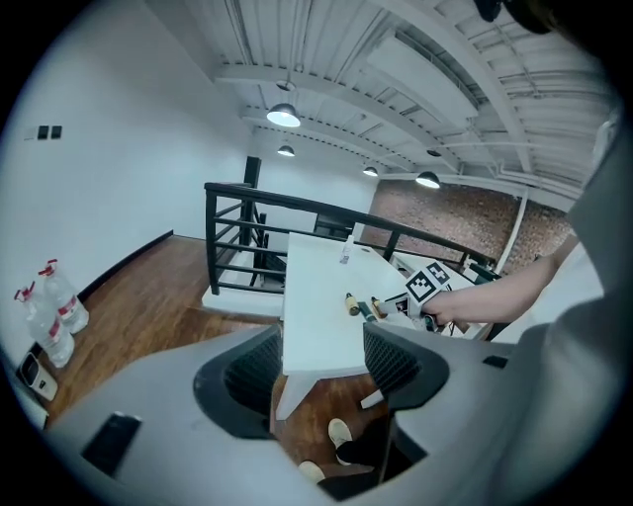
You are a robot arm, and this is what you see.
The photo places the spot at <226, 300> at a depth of 1.13 m.
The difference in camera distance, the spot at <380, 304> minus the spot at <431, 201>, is -3.45 m.
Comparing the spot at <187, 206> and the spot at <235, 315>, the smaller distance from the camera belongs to the spot at <235, 315>.
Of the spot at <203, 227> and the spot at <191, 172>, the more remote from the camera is the spot at <203, 227>.
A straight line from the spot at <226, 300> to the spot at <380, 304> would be 1.26 m long.
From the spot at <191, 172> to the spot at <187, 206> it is 0.60 m.
